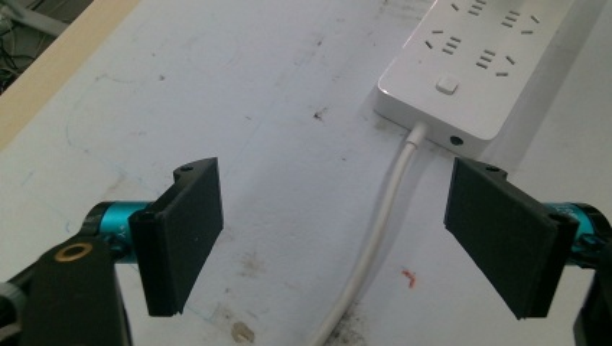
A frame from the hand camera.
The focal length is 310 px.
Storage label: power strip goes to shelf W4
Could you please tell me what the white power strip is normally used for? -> It is normally used to supply electricity to several plugged-in devices at once.
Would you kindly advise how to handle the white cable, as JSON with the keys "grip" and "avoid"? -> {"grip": "hold it gently", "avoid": "pulling hard or bending it sharply"}
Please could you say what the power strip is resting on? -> On a marked white surface
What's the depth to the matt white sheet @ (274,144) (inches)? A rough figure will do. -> 10
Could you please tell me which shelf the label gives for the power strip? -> The label gives shelf W4 for the power strip.
